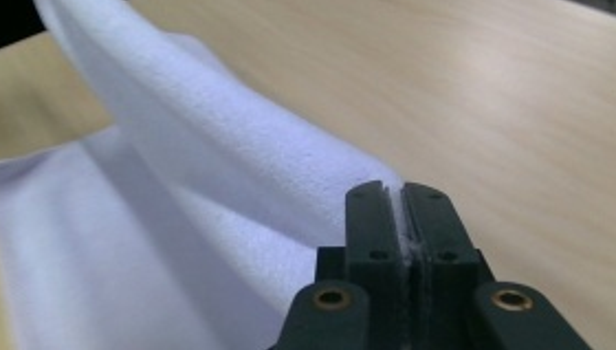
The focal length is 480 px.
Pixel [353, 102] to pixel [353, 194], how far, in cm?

about 29.6 cm

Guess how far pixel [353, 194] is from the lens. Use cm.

about 11.0 cm

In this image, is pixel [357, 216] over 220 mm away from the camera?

no

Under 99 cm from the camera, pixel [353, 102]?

yes

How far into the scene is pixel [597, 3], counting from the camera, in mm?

about 1633 mm

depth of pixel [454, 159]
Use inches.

about 13.0 in

